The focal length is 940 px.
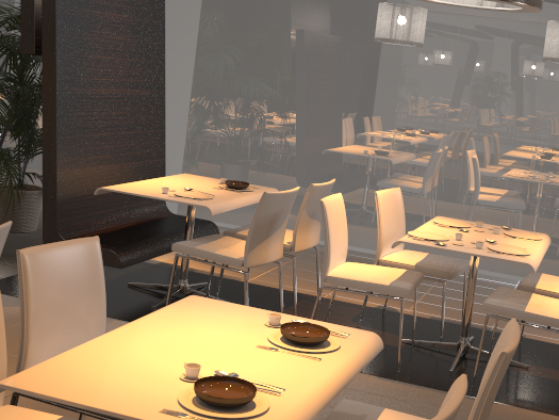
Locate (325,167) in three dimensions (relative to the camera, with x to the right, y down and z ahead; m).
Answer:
(0.40, -0.37, 8.32)

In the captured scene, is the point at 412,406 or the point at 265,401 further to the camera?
the point at 412,406

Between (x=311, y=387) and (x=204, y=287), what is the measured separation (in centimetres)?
397

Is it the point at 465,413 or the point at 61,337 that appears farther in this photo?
the point at 465,413

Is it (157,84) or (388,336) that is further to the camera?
(157,84)

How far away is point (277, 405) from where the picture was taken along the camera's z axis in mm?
2605

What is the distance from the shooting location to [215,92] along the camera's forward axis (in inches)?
339

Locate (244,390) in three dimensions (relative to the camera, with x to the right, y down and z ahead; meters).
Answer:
(-0.09, 0.48, 2.64)

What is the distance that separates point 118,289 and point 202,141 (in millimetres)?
2608

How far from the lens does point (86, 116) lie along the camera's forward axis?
6.05m

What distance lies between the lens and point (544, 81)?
7.56 m

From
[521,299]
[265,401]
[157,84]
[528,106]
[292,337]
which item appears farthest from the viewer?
[528,106]

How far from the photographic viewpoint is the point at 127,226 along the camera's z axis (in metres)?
6.45

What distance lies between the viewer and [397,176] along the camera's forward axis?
8095 mm

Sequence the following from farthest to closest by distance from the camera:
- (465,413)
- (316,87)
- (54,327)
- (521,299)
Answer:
(316,87)
(521,299)
(465,413)
(54,327)

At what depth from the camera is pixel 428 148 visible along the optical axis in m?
7.97

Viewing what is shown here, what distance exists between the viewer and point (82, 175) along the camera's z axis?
605cm

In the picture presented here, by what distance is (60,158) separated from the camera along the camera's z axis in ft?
19.0

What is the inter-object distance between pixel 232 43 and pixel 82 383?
20.3ft

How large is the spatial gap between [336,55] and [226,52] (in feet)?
3.46

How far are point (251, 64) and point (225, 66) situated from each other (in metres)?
0.26

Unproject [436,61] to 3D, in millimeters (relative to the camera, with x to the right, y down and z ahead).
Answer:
(1329, -1258, 7860)

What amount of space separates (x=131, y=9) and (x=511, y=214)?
3.53 m
